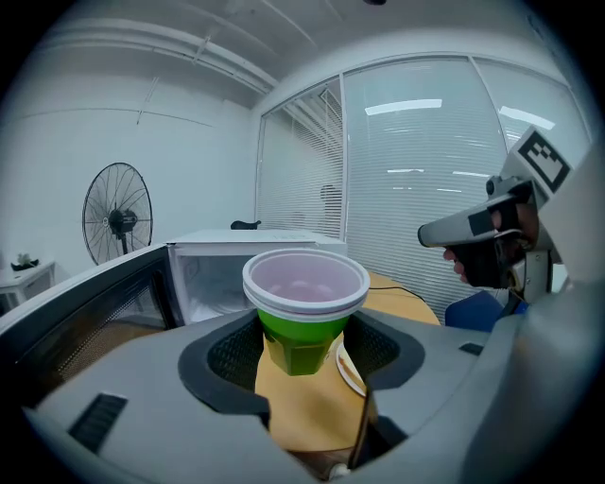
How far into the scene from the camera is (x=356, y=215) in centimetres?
103.1

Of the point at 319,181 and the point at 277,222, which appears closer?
the point at 319,181

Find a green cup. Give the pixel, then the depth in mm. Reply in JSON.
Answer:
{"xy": [300, 331], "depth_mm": 64}

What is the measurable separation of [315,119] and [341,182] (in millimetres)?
776

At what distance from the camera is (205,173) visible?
1.498 metres

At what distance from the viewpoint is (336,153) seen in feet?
3.571

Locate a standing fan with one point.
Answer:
(116, 224)

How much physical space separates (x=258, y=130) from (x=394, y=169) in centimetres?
187.0

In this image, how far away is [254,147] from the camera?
5.818ft

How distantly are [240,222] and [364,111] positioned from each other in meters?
1.647

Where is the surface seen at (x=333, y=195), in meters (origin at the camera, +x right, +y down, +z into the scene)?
(0.251, -0.355, 1.140)

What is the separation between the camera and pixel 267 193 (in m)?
1.702

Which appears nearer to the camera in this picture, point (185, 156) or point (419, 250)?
point (419, 250)

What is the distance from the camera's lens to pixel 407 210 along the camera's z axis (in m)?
0.807

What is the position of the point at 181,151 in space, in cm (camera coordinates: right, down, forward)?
(-143.3, -101.8, 121.9)

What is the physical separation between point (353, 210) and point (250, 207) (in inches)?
55.36

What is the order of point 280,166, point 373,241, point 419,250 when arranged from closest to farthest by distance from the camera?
1. point 419,250
2. point 373,241
3. point 280,166

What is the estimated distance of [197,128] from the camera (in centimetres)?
128.7

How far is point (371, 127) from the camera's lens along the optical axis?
0.878 meters
